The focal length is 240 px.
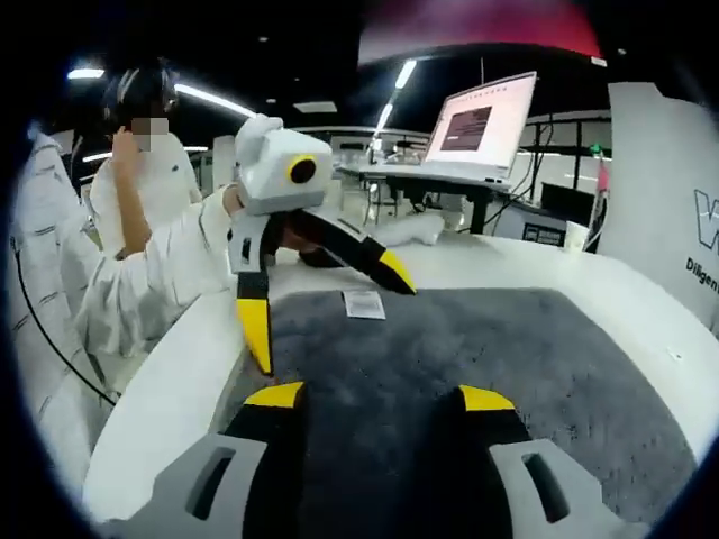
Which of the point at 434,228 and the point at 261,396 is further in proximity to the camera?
the point at 434,228

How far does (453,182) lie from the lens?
335 millimetres

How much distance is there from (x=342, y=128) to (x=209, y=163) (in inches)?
156.21

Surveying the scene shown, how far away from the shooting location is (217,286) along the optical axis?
0.696ft

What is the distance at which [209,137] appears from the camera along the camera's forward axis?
14.667 ft

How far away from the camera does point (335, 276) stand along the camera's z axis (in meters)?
0.260

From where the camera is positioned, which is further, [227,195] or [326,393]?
[227,195]

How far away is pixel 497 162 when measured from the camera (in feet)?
1.102

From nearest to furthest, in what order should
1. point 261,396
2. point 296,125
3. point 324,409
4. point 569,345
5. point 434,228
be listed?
1. point 261,396
2. point 324,409
3. point 569,345
4. point 434,228
5. point 296,125

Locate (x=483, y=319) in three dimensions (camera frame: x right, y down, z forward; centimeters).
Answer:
(9.8, 3.5, 19.2)

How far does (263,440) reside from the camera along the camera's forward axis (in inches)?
2.39

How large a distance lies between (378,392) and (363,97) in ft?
18.277

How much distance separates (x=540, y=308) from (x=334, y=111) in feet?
21.058

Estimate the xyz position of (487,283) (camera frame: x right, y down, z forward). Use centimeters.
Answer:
(14.0, 0.5, 26.7)

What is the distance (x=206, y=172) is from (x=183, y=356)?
24.605 feet

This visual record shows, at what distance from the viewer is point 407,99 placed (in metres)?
3.933

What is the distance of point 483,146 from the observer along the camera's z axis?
37.2cm

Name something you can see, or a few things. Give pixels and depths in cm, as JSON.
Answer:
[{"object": "towel", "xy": [483, 348], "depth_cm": 15.8}, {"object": "laptop", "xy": [478, 118], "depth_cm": 38.9}]
